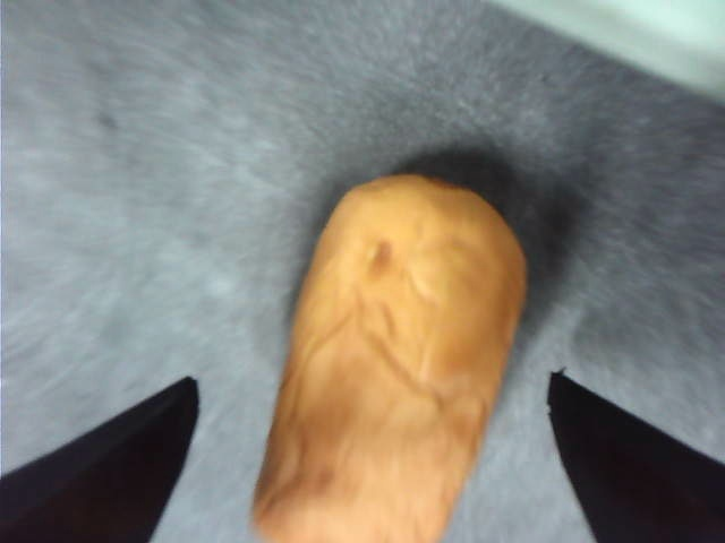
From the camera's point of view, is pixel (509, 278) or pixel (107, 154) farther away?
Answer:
pixel (107, 154)
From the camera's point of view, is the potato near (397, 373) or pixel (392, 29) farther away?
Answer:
pixel (392, 29)
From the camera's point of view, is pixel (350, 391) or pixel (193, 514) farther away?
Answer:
pixel (193, 514)
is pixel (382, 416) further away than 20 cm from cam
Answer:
no
